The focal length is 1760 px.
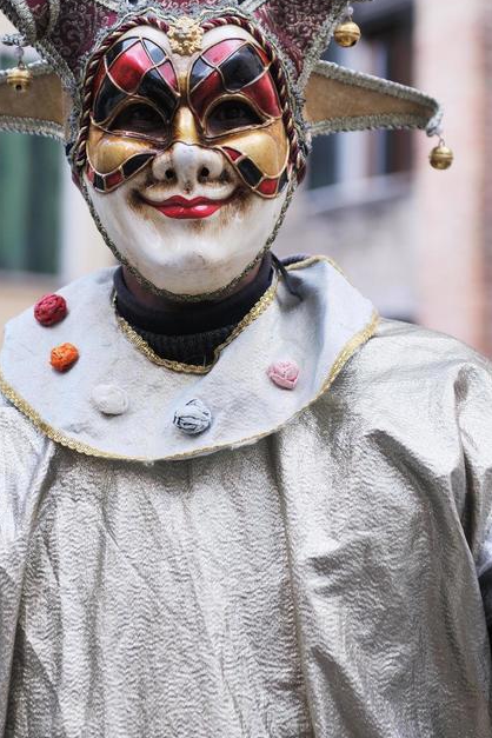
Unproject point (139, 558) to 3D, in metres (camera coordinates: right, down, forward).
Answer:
(-0.14, 0.25, 2.31)

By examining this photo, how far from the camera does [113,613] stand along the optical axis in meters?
2.29

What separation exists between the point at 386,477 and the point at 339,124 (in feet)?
2.04

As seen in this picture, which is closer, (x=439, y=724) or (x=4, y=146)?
(x=439, y=724)

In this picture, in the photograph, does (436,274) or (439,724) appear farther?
(436,274)

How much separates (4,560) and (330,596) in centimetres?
43

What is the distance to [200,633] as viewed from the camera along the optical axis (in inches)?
88.9

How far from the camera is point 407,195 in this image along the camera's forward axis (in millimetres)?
9981

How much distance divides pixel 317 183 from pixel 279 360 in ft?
27.3

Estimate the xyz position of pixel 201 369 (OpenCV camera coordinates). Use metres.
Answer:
(-0.06, 0.00, 2.46)

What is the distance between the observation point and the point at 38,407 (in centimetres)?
244

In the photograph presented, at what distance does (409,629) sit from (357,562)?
106mm

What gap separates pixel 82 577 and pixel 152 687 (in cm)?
18

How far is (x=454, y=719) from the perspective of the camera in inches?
88.9

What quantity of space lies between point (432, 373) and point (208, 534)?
0.37 meters

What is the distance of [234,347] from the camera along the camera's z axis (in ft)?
7.94

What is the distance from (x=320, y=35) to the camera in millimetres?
2470

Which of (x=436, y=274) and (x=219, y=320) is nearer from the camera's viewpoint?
(x=219, y=320)

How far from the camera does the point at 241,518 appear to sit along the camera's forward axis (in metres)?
2.32

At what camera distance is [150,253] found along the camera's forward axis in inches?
93.2

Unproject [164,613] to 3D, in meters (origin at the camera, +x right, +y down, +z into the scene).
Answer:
(-0.11, 0.31, 2.27)
